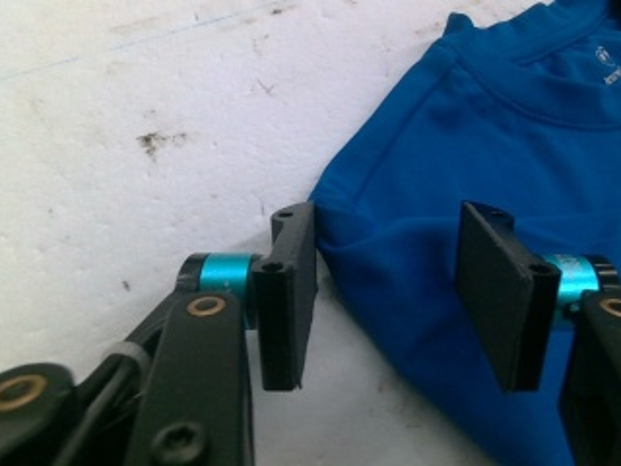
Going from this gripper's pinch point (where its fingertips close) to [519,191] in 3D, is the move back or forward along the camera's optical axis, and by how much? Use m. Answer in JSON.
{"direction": "forward", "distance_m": 0.021}

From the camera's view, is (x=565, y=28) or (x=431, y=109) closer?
(x=431, y=109)

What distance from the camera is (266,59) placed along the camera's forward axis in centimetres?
14.9

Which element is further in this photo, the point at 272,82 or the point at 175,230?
the point at 272,82

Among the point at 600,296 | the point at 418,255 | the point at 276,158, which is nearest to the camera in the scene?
the point at 600,296

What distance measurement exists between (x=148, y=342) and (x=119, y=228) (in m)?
0.049

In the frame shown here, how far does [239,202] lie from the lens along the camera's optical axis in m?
0.118

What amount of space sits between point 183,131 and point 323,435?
0.092 m

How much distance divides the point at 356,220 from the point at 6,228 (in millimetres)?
83

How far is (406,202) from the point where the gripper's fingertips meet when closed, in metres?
0.020

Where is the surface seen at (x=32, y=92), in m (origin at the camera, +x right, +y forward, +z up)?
(-0.079, 0.127, 0.040)

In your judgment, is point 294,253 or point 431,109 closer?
point 294,253

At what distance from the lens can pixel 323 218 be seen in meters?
0.104

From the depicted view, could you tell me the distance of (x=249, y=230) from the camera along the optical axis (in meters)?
0.114

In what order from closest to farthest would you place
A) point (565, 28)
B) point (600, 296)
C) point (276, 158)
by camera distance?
1. point (600, 296)
2. point (276, 158)
3. point (565, 28)

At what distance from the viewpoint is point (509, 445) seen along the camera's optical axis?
0.302ft

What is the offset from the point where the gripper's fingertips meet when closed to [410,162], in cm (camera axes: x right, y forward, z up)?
(1.0, 1.9, 2.9)

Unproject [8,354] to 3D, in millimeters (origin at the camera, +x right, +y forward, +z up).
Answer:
(-62, 92, -25)

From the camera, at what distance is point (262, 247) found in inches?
4.34

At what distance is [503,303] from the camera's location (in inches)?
2.94

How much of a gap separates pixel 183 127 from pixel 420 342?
0.091m

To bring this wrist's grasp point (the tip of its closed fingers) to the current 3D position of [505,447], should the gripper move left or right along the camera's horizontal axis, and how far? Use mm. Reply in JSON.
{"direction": "right", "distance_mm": 24}

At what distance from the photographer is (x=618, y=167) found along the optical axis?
0.143 m

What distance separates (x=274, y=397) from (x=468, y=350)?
0.044 metres

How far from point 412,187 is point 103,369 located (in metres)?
0.093

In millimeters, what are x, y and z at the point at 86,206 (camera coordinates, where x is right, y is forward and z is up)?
(-56, 111, 7)

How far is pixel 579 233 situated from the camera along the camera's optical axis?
4.81 inches
